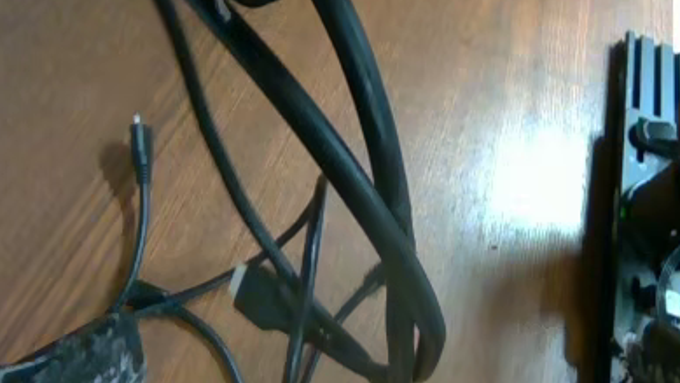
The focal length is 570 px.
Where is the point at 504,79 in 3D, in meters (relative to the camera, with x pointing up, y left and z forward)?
(0.097, -0.143, 0.477)

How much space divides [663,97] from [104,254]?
461 millimetres

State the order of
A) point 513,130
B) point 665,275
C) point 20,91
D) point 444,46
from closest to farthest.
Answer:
point 665,275 → point 20,91 → point 513,130 → point 444,46

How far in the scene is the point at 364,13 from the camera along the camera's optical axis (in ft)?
1.595

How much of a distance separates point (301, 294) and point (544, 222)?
19.1 cm

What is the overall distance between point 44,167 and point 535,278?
34.2 centimetres

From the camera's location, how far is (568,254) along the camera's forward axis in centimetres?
41.4

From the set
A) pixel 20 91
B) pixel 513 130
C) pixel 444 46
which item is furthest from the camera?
pixel 444 46

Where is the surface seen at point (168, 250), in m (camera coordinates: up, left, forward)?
(-0.037, 0.107, 0.377)

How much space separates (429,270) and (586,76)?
25.0 cm

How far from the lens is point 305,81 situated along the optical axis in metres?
0.446

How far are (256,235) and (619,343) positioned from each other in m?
0.251

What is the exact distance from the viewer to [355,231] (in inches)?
15.66

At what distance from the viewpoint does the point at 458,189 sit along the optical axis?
42.4cm

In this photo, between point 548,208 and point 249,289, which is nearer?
point 249,289

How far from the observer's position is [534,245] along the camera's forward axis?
0.413m

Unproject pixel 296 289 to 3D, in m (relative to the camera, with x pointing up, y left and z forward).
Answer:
(-0.062, 0.027, 0.377)

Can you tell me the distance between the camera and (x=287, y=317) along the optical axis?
36.9cm

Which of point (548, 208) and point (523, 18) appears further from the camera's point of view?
point (523, 18)

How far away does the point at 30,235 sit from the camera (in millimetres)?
370

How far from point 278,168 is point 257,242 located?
0.056m

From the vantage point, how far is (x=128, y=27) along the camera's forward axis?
1.463 ft

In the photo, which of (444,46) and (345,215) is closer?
(345,215)
